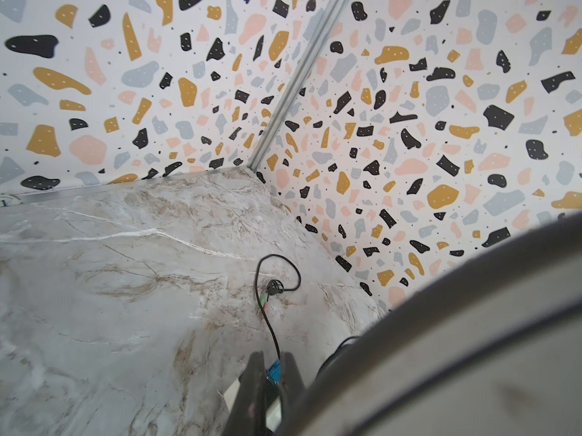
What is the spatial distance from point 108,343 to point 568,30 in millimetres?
926

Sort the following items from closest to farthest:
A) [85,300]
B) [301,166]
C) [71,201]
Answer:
[85,300] → [71,201] → [301,166]

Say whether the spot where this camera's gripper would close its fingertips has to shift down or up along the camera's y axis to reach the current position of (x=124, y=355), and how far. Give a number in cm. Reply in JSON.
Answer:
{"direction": "down", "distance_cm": 11.3}

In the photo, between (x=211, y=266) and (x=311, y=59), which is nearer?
(x=211, y=266)

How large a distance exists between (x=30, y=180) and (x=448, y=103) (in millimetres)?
848

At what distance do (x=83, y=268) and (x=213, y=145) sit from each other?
42.0 cm

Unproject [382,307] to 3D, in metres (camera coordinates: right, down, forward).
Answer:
(0.286, 0.267, 0.782)

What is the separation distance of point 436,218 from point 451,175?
0.105m

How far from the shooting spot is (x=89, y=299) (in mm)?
317

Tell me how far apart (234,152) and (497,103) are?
65.4 centimetres

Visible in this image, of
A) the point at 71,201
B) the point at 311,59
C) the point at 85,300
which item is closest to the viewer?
the point at 85,300

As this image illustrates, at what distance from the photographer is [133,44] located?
1.212 feet

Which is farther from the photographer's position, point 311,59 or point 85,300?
point 311,59

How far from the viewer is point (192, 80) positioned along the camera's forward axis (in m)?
0.487

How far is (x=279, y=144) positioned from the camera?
824mm

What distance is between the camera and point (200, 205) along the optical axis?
1.853 feet

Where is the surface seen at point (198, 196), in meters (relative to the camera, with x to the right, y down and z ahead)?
(-0.226, -0.046, 0.581)

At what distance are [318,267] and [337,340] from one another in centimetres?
18.6

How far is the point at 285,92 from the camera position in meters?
0.747

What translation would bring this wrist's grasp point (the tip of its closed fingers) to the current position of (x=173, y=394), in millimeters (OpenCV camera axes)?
(-147, 161, 211)

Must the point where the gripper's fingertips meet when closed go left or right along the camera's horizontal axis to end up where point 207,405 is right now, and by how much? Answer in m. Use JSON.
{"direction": "left", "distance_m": 0.107}

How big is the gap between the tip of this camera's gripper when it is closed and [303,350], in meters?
0.414

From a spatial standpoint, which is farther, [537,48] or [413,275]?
[413,275]

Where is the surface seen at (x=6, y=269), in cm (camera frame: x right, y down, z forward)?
(-36.2, 6.1, 28.7)

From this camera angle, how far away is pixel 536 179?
577mm

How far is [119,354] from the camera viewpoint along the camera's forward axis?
0.297 metres

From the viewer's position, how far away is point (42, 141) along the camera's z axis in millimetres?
355
